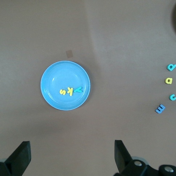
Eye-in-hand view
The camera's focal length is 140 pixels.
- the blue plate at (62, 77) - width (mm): 199
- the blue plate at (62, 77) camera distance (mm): 583
